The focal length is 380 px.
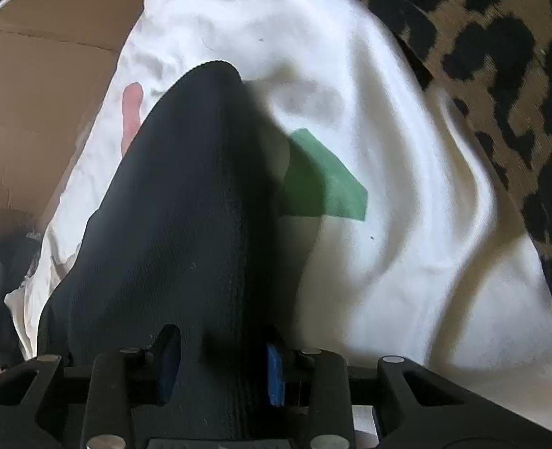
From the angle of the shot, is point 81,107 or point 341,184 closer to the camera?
point 341,184

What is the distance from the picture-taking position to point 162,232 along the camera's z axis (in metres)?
0.15

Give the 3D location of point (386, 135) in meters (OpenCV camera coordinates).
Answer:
(0.038, -0.030, 0.125)

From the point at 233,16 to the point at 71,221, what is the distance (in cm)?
33.3

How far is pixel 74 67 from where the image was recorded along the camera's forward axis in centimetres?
39.9

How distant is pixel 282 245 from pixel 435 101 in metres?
0.09

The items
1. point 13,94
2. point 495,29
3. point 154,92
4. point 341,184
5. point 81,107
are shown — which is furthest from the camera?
point 81,107

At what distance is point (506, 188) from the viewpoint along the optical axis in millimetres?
92

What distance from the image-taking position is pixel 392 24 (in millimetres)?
101

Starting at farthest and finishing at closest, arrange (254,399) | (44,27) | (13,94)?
(13,94)
(44,27)
(254,399)

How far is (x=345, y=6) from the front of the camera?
13.4cm

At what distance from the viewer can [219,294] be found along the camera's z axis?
4.98 inches

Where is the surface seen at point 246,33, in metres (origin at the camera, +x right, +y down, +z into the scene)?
(-0.014, -0.111, 0.202)

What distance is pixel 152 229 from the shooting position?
162mm

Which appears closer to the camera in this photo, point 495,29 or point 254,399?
point 495,29

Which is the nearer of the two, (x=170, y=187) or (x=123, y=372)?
(x=123, y=372)

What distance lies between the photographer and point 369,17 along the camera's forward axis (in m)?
0.12

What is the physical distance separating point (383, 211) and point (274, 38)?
0.11 metres

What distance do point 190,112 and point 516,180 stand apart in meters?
0.13

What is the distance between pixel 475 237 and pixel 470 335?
28mm

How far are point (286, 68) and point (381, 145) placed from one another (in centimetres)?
7.4

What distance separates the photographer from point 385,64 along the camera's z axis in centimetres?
12.3

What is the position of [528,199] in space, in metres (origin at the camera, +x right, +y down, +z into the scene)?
(0.068, -0.008, 0.086)
